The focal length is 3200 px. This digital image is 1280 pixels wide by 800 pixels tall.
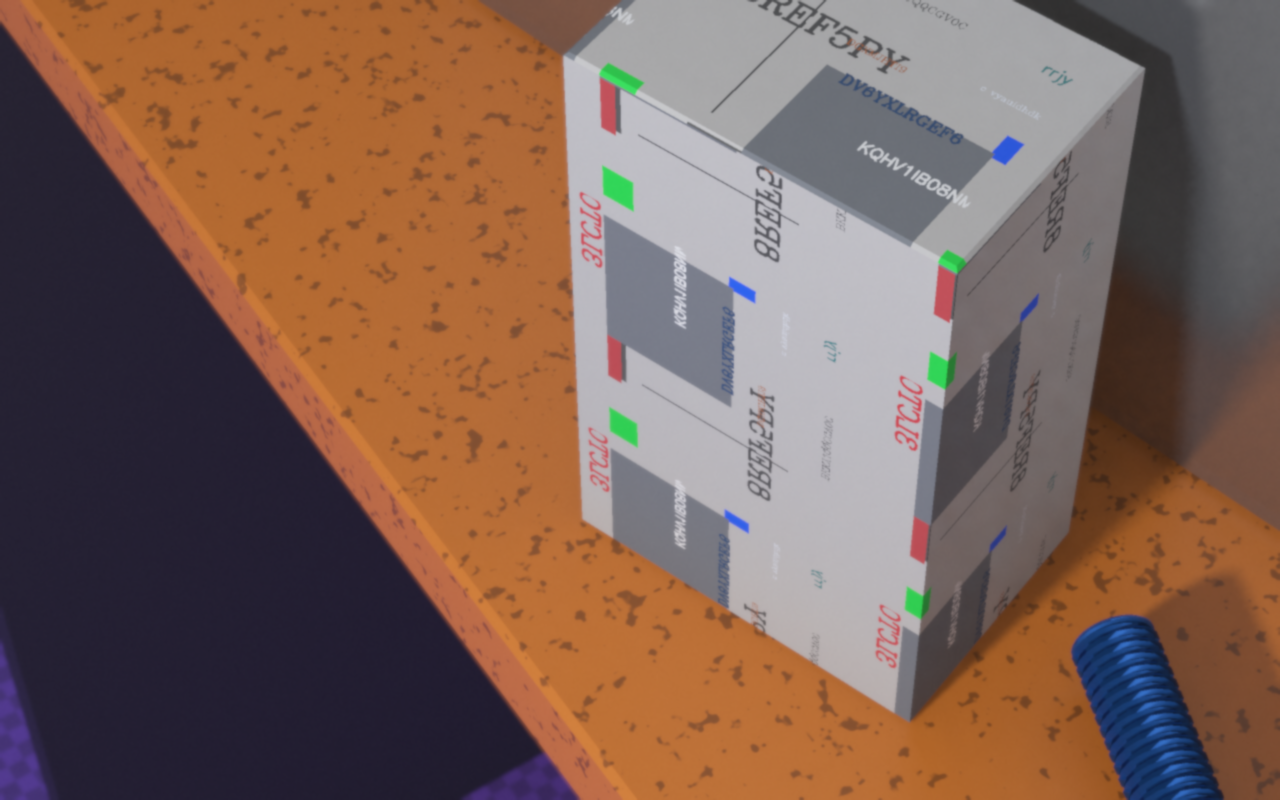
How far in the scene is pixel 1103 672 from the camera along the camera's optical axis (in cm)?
69.7

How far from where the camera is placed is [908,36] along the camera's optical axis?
0.627 metres

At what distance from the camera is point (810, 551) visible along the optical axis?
0.692m

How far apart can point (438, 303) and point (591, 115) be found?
165 millimetres

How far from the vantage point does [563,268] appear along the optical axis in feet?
2.616

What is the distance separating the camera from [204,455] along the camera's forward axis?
1.359 metres

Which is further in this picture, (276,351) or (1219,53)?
(276,351)

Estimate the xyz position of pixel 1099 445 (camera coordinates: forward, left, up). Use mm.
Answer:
(762, -109, -11)

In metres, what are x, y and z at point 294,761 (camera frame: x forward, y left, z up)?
(1.571, 0.169, -0.177)

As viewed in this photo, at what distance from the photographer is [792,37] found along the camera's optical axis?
0.627 metres

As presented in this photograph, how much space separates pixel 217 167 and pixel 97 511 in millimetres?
548

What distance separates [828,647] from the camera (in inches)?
28.15

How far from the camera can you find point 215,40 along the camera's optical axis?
84.7 cm

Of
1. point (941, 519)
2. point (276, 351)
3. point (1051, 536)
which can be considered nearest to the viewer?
point (941, 519)

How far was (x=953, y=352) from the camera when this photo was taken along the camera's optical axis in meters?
0.612

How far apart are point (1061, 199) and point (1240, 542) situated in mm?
155

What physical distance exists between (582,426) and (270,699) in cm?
82.7

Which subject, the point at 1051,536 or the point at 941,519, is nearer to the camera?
the point at 941,519

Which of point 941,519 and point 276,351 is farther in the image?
point 276,351

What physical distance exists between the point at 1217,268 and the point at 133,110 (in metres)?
0.301

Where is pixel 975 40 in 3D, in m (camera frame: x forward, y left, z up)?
(0.626, -0.066, 0.070)

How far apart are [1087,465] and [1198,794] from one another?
0.107m

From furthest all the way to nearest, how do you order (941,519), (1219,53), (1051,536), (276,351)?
(276,351) > (1051,536) > (941,519) > (1219,53)
